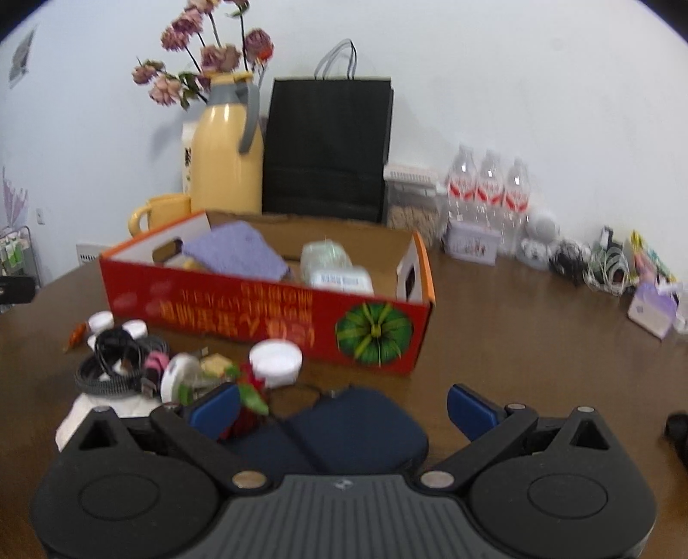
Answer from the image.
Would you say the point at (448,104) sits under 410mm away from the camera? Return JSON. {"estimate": false}
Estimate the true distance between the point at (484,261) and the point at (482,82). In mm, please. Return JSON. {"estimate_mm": 405}
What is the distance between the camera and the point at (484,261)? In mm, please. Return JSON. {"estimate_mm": 569}
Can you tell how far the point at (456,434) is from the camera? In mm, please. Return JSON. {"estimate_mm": 204}
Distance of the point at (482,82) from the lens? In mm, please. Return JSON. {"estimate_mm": 515}
